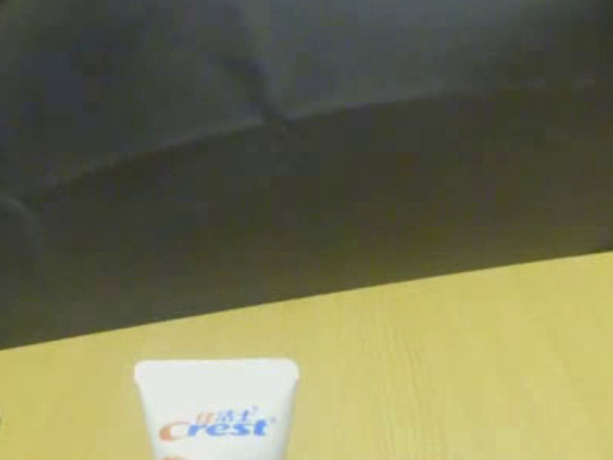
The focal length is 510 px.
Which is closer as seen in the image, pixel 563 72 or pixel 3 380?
pixel 563 72

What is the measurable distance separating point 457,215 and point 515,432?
9.07 inches

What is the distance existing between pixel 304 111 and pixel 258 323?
0.698ft

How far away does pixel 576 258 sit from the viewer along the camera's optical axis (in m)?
0.440

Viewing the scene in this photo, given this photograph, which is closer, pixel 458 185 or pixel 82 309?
pixel 458 185

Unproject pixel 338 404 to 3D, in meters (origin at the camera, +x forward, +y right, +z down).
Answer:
(0.318, 0.024, 0.131)

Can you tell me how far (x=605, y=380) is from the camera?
28.7cm

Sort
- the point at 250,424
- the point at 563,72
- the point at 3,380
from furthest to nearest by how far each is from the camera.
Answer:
the point at 3,380 > the point at 563,72 > the point at 250,424

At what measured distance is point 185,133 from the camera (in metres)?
0.440

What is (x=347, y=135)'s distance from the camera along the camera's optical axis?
426 mm

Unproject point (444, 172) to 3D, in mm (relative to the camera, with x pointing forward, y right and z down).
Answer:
(429, 121, -61)

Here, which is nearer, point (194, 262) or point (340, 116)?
point (340, 116)

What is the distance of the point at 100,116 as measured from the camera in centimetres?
43.8

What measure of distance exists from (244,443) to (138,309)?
0.432m

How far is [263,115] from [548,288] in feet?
0.959

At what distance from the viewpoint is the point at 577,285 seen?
1.296ft

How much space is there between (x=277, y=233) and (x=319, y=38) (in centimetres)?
20.6

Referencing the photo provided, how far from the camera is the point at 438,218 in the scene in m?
0.444

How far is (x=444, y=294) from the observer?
1.386ft

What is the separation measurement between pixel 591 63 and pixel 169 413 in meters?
0.451

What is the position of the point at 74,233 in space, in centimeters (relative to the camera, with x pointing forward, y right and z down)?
(48.3, -23.7, -0.4)

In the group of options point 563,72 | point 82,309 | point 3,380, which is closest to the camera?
point 563,72

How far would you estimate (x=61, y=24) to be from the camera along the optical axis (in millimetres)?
405
